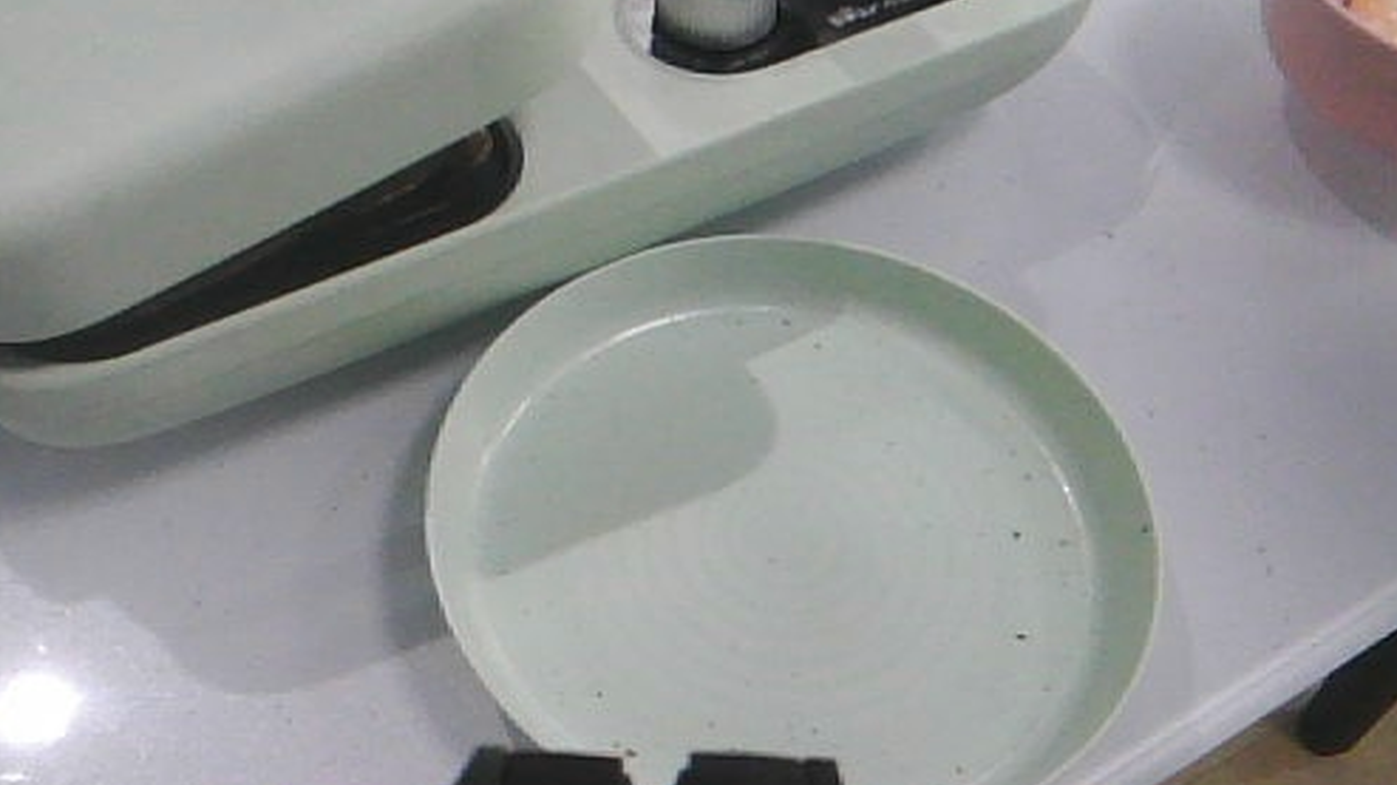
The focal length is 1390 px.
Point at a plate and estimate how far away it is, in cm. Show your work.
Position in the image: (772, 494)
Endpoints: (430, 489), (1155, 582)
Span in the image = √((1155 - 430)² + (582 - 489)²) = 731 px
Real span ≈ 18.3 cm
Distance from the camera = focal length × real span / span in the image = 1390 × 18.3 / 731 = 34.8 cm
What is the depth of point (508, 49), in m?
0.310
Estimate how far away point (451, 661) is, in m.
0.343
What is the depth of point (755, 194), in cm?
39.6
